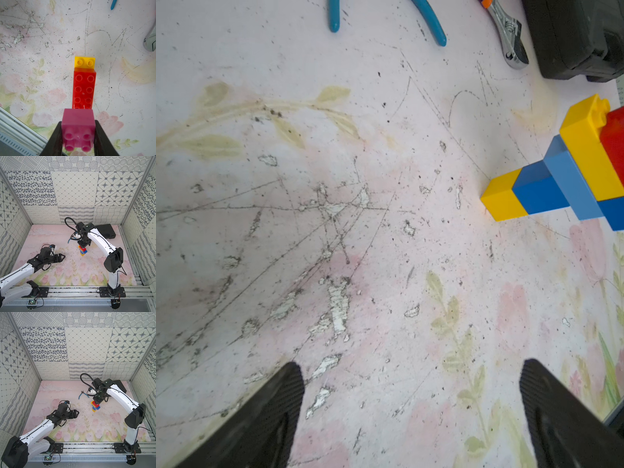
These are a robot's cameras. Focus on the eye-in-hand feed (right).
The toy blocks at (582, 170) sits 0.18 m from the gripper's fingertips.
